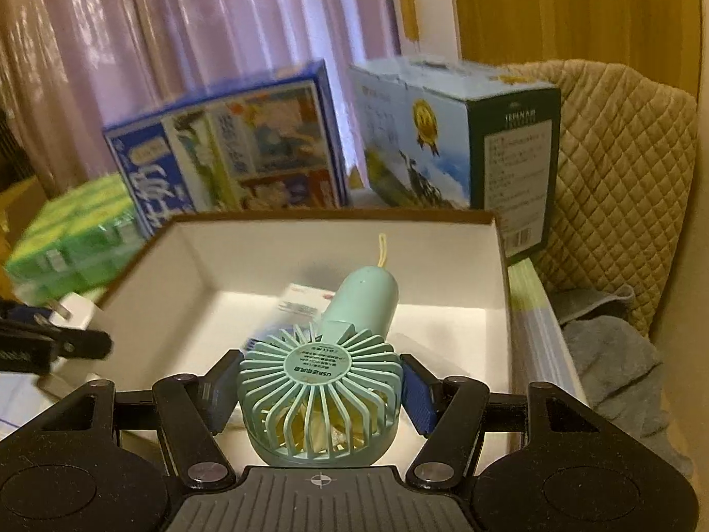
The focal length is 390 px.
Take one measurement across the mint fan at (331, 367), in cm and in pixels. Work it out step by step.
Actual size ≈ 5.2 cm
Edge pixels: (240, 372), (400, 364)
Size in the image = sqrt((400 - 240)^2 + (372 - 364)^2) = 160 px
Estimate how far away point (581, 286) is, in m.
0.568
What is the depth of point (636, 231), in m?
0.497
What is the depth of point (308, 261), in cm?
39.7
